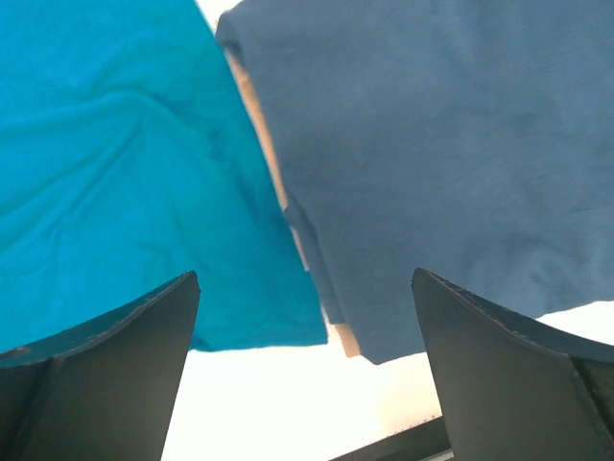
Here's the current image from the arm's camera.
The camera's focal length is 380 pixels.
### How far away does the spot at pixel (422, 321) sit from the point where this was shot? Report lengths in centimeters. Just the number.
14.0

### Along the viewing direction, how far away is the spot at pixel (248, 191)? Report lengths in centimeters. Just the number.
26.0

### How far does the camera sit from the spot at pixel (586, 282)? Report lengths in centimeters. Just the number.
20.1

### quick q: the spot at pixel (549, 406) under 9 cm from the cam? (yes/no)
yes

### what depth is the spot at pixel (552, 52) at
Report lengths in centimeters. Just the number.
19.2

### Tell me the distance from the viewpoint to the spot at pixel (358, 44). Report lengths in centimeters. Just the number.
19.6

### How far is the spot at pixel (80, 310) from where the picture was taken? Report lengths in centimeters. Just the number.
27.7

